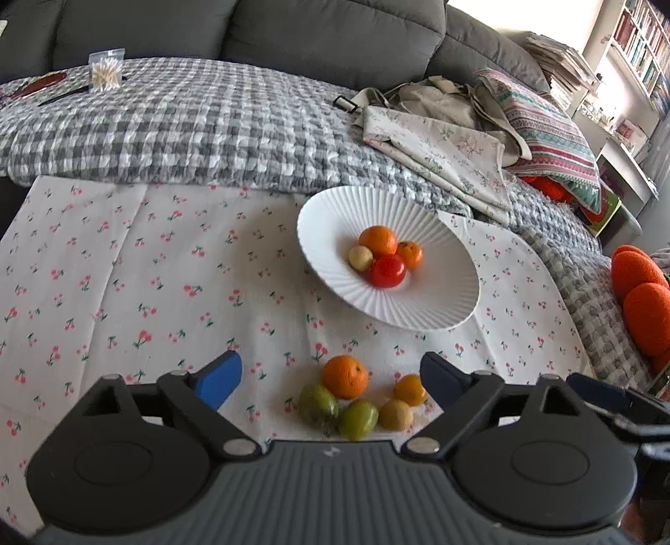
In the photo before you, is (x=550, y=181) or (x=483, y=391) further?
(x=550, y=181)

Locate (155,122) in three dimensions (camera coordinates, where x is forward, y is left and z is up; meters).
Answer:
(0.328, 0.232, 0.210)

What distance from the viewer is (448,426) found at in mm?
65

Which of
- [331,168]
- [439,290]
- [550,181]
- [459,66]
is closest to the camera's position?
[439,290]

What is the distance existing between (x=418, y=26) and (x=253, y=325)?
36.44 inches

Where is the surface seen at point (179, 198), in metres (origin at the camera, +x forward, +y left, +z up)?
(0.340, 0.184, 0.102)

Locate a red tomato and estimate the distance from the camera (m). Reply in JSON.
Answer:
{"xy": [385, 270], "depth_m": 0.315}

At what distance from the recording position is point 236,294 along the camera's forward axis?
0.277 metres

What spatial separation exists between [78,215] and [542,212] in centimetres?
83.5

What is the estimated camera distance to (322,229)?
1.092ft

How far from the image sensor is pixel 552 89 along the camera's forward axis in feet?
2.727

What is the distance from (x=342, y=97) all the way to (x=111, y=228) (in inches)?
20.24

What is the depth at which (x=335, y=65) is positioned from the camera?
0.683 m

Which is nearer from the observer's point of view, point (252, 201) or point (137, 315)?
point (137, 315)

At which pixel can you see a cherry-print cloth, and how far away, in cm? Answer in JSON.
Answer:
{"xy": [125, 273], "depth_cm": 25.4}

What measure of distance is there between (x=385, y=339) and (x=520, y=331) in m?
0.208

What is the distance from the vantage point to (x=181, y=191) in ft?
1.124

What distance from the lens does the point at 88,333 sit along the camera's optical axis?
0.204 meters

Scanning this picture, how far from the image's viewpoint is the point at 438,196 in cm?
46.1
